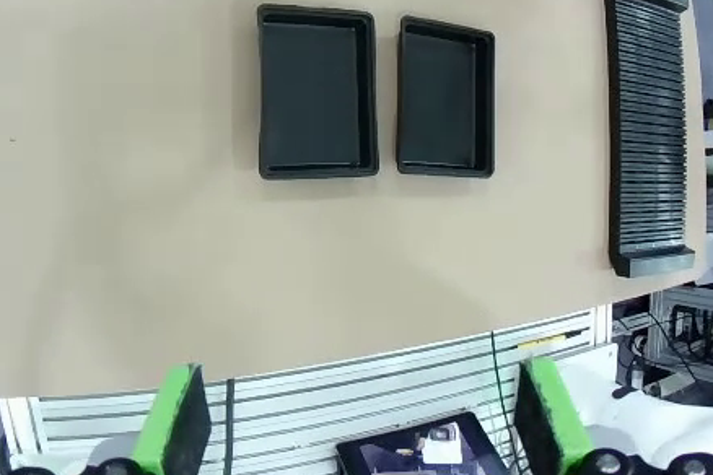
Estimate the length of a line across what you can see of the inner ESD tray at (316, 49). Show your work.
Actual span ~ 12.9 cm
Opposite edges: (262, 92), (374, 90)
Span in pixels = sqrt((374 - 262)**2 + (92 - 90)**2) = 112 px
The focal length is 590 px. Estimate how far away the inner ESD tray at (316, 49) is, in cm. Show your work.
Distance from the camera = focal length * actual span / span in pixels = 590 * 12.9 / 112 = 68.0 cm
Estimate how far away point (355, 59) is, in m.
0.68
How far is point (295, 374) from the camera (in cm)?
80.7
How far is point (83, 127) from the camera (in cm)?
56.0
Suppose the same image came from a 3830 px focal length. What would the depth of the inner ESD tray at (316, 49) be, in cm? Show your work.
Distance from the camera = focal length * actual span / span in pixels = 3830 * 12.9 / 112 = 441.1 cm
